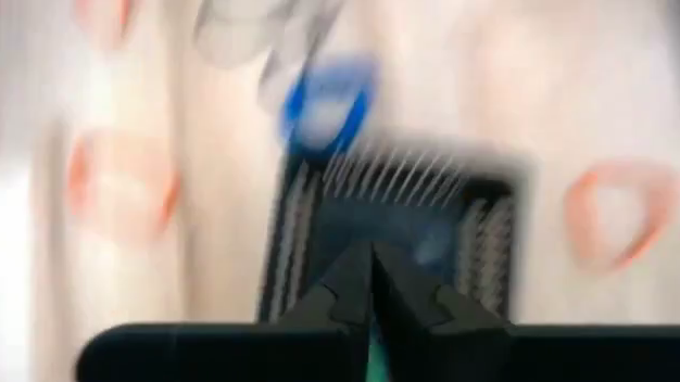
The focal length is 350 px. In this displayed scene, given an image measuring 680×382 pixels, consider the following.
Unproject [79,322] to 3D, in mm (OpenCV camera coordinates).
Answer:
(-154, 78, 204)

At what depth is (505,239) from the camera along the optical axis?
0.677 ft

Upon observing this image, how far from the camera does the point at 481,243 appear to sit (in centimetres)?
20.6

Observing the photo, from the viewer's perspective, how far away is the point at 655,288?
0.203m

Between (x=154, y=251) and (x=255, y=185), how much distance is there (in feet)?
0.236

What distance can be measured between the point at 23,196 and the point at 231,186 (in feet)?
0.423

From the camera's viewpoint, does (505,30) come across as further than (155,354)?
Yes

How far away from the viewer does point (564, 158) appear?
211 millimetres

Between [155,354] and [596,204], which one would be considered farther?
[596,204]

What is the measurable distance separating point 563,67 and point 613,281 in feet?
0.434

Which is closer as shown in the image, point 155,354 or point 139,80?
point 155,354

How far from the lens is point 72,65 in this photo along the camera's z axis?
220mm

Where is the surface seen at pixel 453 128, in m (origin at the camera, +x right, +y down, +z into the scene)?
(0.069, -0.038, 0.214)

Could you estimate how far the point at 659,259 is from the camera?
0.671 ft

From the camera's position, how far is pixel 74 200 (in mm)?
212

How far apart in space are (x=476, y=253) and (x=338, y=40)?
0.506ft

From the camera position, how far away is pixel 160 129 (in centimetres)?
21.5

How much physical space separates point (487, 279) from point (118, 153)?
234 mm

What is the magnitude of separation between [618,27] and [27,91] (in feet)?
1.222

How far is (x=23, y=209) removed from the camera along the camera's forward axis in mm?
212

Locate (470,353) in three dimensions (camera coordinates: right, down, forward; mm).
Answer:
(17, 21, 44)
